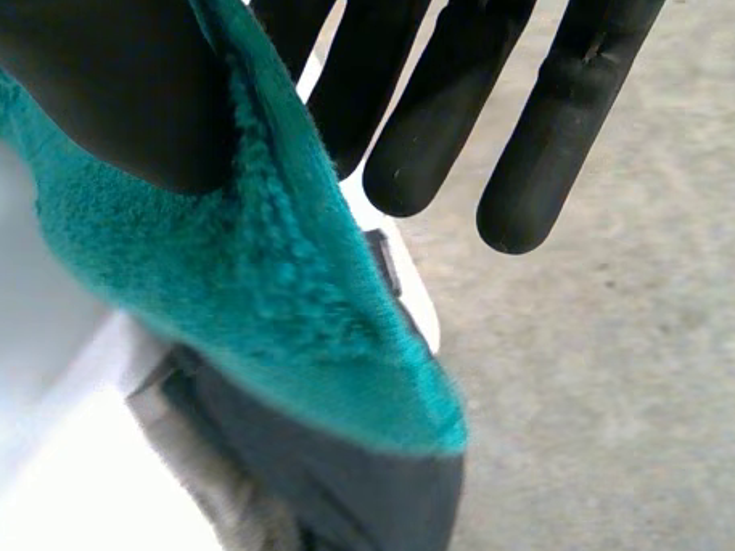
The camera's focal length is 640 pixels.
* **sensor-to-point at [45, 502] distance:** 32.7 centimeters.
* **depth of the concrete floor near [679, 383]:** 74.2 centimeters.
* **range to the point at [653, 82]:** 63.2 centimeters.
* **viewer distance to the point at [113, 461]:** 36.6 centimeters.
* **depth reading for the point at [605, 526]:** 85.0 centimeters.
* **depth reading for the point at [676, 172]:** 65.7 centimeters.
